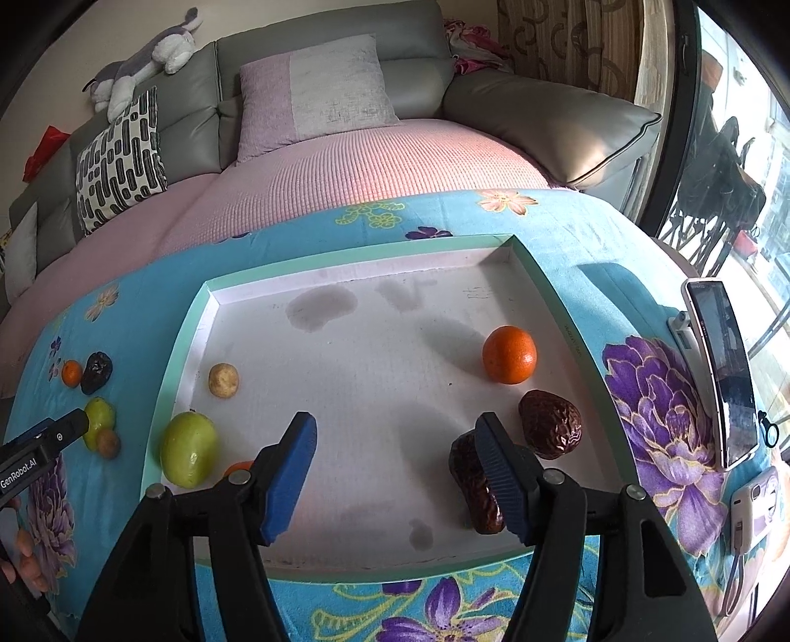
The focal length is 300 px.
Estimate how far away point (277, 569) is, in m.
0.124
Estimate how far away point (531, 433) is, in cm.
14.8
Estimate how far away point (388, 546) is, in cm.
13.4
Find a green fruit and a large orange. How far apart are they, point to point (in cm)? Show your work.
Green fruit: pixel (190, 442), depth: about 14.2 cm
Large orange: pixel (508, 348), depth: about 16.6 cm
Gap in the image plane: about 19.4 cm
Depth gap = 16.6 - 14.2 = 2.4 cm
Distance = sqrt(gap in the image plane^2 + depth gap^2) = sqrt(19.4^2 + 2.4^2) = 19.5 cm
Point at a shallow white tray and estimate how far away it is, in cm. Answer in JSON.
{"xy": [369, 340], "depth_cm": 21.8}
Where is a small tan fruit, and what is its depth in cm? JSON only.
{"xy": [223, 378], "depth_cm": 18.4}
